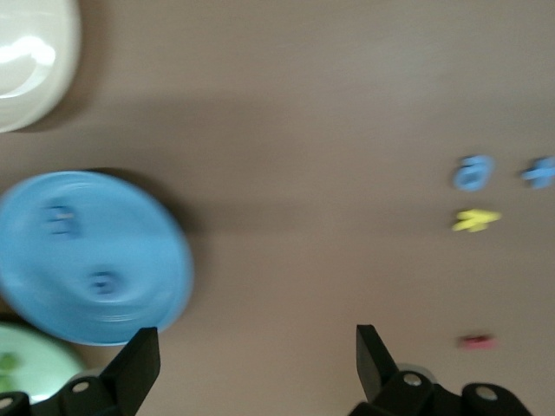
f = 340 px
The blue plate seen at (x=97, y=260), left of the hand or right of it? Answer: left
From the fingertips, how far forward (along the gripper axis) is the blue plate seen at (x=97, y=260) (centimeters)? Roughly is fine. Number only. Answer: 19
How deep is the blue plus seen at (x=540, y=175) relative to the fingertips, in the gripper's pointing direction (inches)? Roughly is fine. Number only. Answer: 7
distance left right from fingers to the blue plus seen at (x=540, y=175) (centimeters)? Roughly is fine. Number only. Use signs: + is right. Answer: 27
